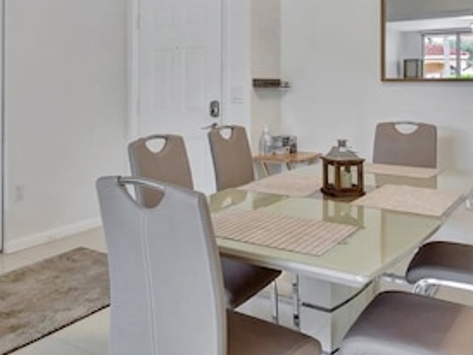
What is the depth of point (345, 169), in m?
2.173
